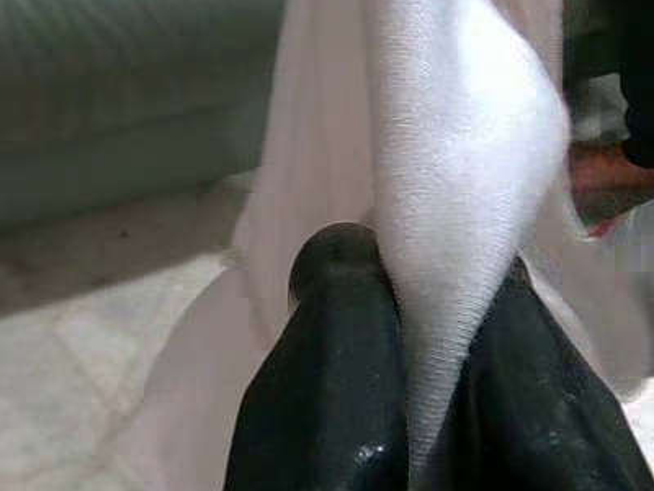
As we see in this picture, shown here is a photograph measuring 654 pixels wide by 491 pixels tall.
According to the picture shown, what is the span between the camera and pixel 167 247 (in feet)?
3.003

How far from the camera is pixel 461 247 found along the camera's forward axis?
67 millimetres

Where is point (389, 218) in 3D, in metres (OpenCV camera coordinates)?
(0.007, -0.003, 0.070)

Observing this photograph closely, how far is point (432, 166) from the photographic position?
2.73 inches

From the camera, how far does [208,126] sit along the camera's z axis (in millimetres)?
800

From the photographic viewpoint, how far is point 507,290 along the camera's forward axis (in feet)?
0.224

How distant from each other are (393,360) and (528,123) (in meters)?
0.035

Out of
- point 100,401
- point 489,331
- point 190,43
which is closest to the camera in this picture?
point 489,331

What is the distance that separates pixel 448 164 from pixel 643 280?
0.297 m

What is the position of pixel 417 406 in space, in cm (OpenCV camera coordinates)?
(0.9, 1.6, 6.6)

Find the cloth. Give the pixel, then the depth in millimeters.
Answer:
(434, 139), 70 millimeters

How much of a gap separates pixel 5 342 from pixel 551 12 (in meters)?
0.855

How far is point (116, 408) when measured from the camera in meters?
0.809

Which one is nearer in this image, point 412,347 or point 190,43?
point 412,347

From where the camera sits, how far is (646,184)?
1.019 m

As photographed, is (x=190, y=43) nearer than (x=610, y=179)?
Yes

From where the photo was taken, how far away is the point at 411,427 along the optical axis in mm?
66
